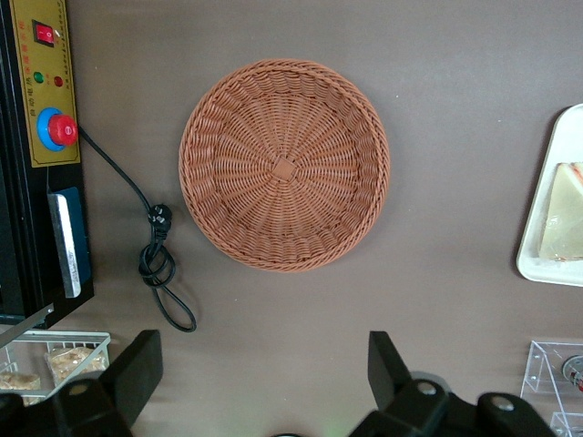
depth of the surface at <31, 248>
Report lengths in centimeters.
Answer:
45.7 cm
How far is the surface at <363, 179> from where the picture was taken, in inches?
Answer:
20.3 in
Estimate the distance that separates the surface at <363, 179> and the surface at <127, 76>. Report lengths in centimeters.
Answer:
38.0 cm
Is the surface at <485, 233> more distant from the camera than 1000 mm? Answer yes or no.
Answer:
no
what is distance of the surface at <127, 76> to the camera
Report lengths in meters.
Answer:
0.519 m
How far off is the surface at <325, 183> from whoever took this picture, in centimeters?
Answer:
52.8 cm
